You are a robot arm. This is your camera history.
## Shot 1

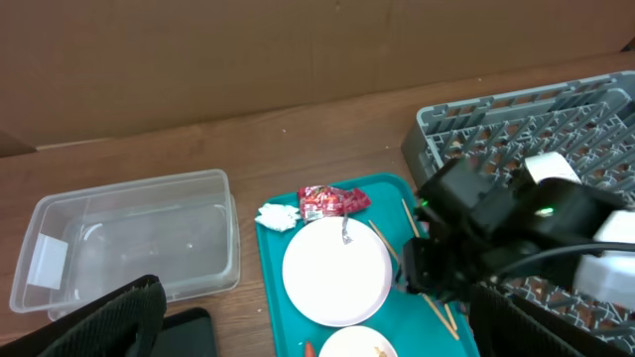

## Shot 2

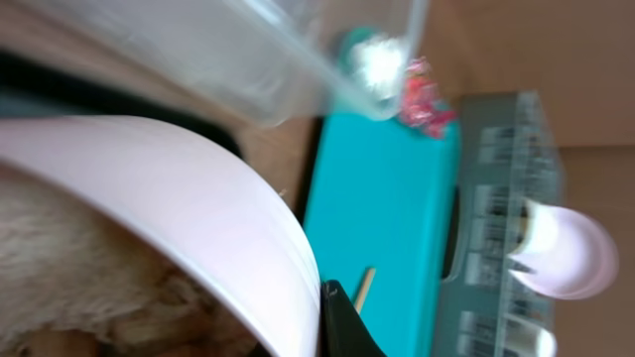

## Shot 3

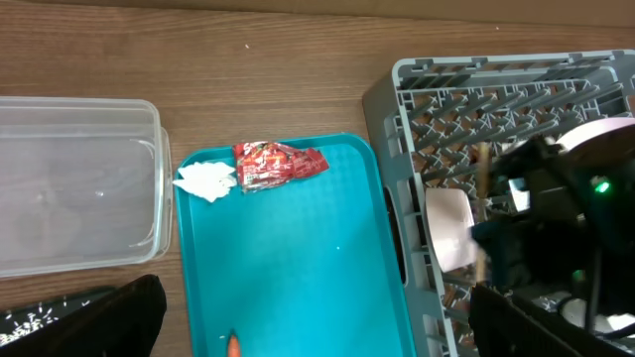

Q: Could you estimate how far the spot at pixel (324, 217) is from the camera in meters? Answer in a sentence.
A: From where the picture was taken, the spot at pixel (324, 217) is about 0.501 m away.
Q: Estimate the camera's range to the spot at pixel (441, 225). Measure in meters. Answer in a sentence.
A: The z-distance from the camera to the spot at pixel (441, 225) is 0.408 m.
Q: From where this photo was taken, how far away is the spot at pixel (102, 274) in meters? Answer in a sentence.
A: The z-distance from the camera to the spot at pixel (102, 274) is 0.427 m.
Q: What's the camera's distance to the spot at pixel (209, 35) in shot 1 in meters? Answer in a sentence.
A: The spot at pixel (209, 35) in shot 1 lies at roughly 0.562 m from the camera.
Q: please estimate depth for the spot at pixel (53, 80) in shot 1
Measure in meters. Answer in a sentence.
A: The camera depth at the spot at pixel (53, 80) in shot 1 is 0.575 m.
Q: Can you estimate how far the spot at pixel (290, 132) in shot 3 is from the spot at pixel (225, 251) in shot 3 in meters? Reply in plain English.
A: Straight-line distance, the spot at pixel (225, 251) in shot 3 to the spot at pixel (290, 132) in shot 3: 0.207 m.
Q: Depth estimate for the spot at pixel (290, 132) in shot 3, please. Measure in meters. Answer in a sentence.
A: From where the picture was taken, the spot at pixel (290, 132) in shot 3 is about 0.515 m away.
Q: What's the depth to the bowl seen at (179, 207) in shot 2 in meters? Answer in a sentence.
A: The photo places the bowl seen at (179, 207) in shot 2 at a depth of 0.062 m.
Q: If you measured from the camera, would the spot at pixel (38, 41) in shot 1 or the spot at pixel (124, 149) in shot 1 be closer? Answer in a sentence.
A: Comparing the spot at pixel (38, 41) in shot 1 and the spot at pixel (124, 149) in shot 1, the smaller distance from the camera belongs to the spot at pixel (38, 41) in shot 1.
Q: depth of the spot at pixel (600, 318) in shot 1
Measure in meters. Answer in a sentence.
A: The distance between the lens and the spot at pixel (600, 318) in shot 1 is 0.517 m.
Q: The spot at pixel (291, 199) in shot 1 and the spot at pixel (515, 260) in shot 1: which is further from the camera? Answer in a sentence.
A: Of the two, the spot at pixel (291, 199) in shot 1 and the spot at pixel (515, 260) in shot 1, the farther is the spot at pixel (291, 199) in shot 1.
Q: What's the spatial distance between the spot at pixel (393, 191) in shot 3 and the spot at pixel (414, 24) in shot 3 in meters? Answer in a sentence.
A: The spot at pixel (393, 191) in shot 3 and the spot at pixel (414, 24) in shot 3 are 0.338 m apart.
